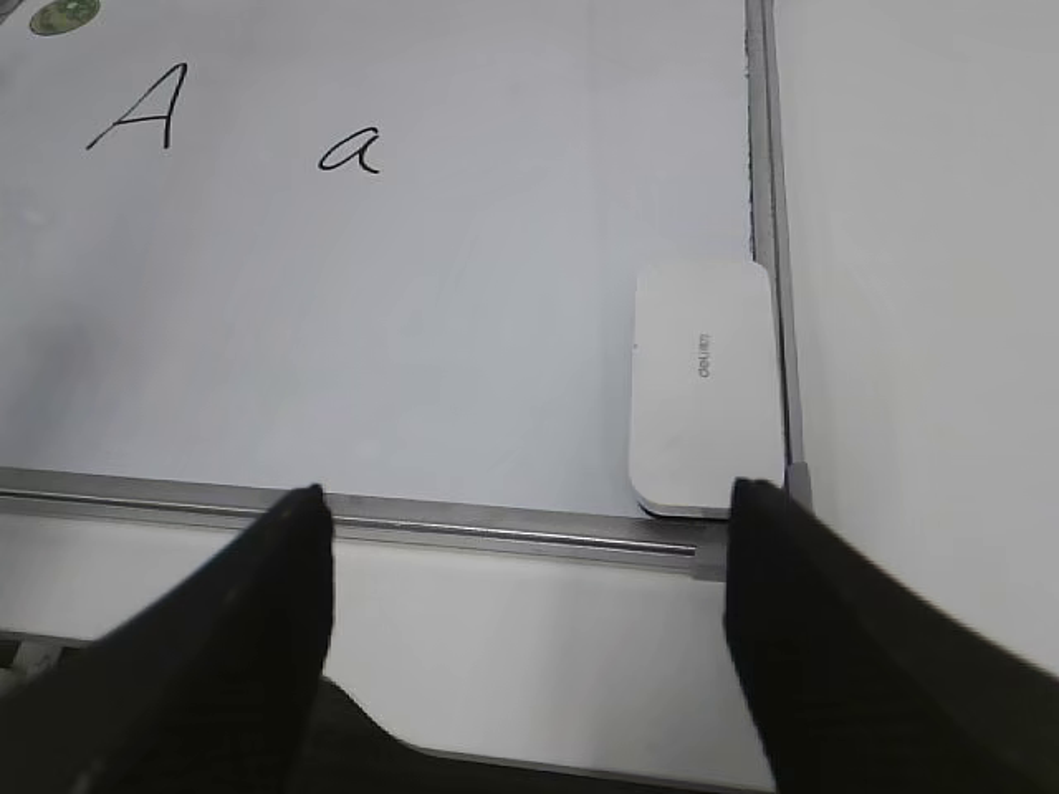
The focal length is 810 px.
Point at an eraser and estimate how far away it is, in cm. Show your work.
Location: (704, 387)
Opposite edges: (631, 387), (780, 387)
Size in the image = 780 - 631 = 149 px
Actual size ≈ 6.3 cm
Depth = focal length * actual size / size in the image = 810 * 6.3 / 149 = 34.2 cm
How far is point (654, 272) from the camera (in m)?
0.393
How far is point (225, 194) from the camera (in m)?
0.501
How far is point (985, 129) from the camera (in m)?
0.475
